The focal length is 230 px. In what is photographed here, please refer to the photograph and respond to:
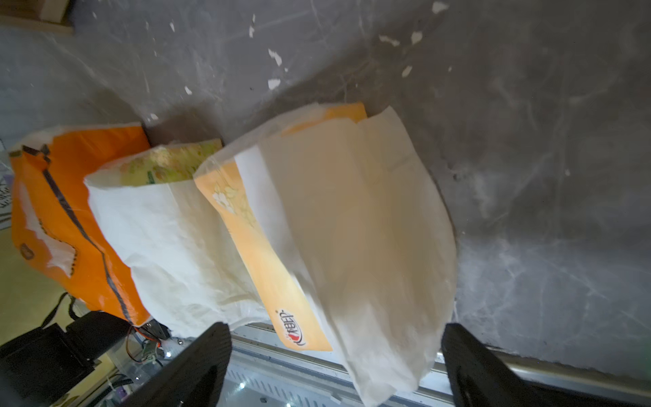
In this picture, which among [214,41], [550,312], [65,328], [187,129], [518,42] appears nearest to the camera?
[518,42]

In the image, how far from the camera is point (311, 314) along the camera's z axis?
13.5cm

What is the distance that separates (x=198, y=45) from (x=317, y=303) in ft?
0.595

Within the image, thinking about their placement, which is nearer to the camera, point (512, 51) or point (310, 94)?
point (512, 51)

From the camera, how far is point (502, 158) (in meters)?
0.113

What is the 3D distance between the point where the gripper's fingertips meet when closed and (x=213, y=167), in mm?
98

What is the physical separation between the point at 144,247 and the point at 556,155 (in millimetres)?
236

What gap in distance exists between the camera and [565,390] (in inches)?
5.42

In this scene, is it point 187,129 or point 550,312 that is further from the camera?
point 187,129

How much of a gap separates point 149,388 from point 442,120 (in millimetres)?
149

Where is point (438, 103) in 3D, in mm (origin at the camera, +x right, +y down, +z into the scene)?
(54, -48, 116)

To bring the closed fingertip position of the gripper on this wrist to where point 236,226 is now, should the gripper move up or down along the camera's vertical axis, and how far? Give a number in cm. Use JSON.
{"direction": "up", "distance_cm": 3.9}

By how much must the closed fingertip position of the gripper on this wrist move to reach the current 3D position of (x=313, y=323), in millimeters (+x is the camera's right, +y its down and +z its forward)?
(-12, 16, 42)

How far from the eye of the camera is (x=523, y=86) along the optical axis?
101 millimetres

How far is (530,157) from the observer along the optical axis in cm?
10.9

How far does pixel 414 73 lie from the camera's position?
0.116m

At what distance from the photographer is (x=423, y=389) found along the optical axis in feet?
0.605

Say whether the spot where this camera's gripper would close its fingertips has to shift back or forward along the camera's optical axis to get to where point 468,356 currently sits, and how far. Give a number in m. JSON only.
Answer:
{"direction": "back", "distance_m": 0.017}

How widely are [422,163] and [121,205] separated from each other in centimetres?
17.8

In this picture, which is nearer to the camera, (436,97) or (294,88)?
(436,97)

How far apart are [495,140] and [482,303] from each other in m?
0.094

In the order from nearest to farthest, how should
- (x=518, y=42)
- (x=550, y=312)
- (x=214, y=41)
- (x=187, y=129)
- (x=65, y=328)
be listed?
(x=518, y=42)
(x=550, y=312)
(x=214, y=41)
(x=187, y=129)
(x=65, y=328)

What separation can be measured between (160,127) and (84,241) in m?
0.105

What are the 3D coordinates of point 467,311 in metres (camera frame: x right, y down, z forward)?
(0.088, 0.065, 0.150)

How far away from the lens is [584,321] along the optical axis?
12.4cm

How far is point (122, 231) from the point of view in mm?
145

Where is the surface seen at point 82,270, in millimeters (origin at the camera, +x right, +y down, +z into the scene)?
(-209, 51, 190)
